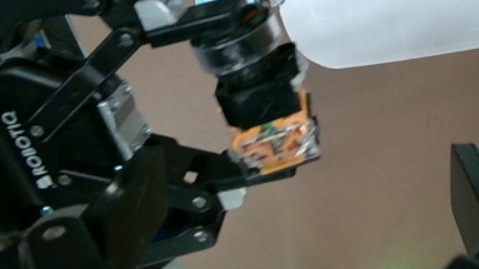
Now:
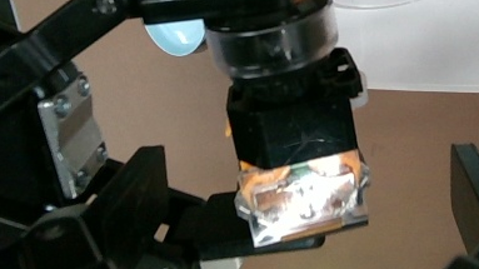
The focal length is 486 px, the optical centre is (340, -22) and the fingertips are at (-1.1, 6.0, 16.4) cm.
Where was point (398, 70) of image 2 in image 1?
[417, 40]
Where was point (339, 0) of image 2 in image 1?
out of view
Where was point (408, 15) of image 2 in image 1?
out of view
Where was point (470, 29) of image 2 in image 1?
out of view
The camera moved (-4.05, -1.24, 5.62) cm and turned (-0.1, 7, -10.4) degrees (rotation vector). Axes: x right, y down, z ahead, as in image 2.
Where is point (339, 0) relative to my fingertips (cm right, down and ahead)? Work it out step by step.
In image 1: out of view, so can't triangulate
Depth by eye ≈ 42.5 cm
Right of the camera = (x - centre x) * depth / focal length = (339 - 340) * 42.5 / 486 = -0.1 cm
Down from the camera = (y - centre y) * depth / focal length = (0 - (-22)) * 42.5 / 486 = 1.9 cm
Offset = (right, down, depth) - fingertips = (-0.1, 1.9, 42.5) - (-1.1, 6.0, 16.4) = (1.0, -4.1, 26.1) cm
If I closed now, would that point be between the fingertips? no
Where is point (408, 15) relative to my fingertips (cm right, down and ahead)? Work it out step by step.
In image 1: out of view, so can't triangulate
Depth by eye ≈ 38.9 cm
Right of the camera = (x - centre x) * depth / focal length = (408 - 340) * 38.9 / 486 = 5.4 cm
Down from the camera = (y - centre y) * depth / focal length = (15 - (-22)) * 38.9 / 486 = 3.0 cm
Offset = (right, down, depth) - fingertips = (5.4, 3.0, 38.9) - (-1.1, 6.0, 16.4) = (6.5, -3.0, 22.5) cm
If I closed now, would that point be between the fingertips? no
